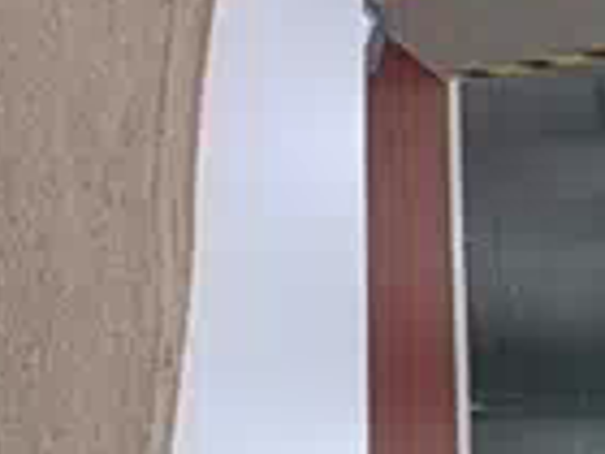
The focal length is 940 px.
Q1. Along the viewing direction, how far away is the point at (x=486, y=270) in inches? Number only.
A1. 131.1

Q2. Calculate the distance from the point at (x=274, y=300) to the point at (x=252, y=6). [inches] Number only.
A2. 4.8

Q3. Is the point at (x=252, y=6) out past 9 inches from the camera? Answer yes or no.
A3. yes

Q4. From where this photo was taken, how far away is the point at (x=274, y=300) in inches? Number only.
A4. 15.3

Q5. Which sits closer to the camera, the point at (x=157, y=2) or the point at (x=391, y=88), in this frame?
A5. point at (x=157, y=2)

